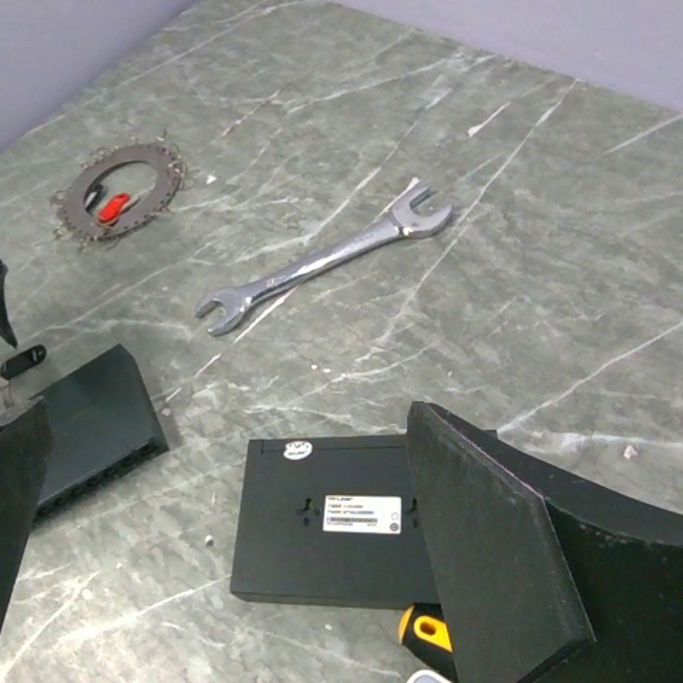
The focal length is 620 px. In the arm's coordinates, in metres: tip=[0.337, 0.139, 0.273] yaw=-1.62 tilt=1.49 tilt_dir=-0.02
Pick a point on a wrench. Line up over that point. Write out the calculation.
Wrench: at (399, 224)
Spot straight below the gripper: (395, 624)
Offset right in the image ≈ 0.042 m
Offset up in the image ≈ 0.295 m
Image right, in the arm's axes = (cos(yaw), sin(yaw)) = (cos(-1.62), sin(-1.62)) = (-0.049, -0.999)
Image up, in the arm's axes = (-sin(yaw), cos(yaw)) = (0.999, -0.049)
Move = offset right * image right + offset up * image up = 0.042 * (-0.049, -0.999) + 0.295 * (0.999, -0.049) = (0.293, -0.056) m
New position = tip + move = (0.337, 0.139) + (0.293, -0.056) = (0.630, 0.083) m
Distance to move = sqrt(0.293^2 + (-0.056)^2) = 0.298 m
Lined up already (within 0.02 m)? 0.298 >= 0.02, so no
